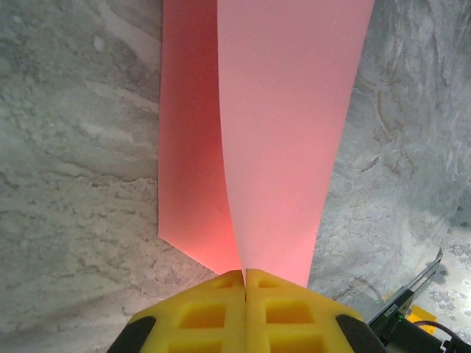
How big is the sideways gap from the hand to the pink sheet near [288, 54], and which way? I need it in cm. 1.7 cm to the right or so.
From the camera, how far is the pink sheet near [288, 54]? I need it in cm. About 10.7 cm from the camera.
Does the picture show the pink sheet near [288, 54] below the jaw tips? No.
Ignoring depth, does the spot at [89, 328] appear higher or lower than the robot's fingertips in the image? The spot at [89, 328] is lower in the image.
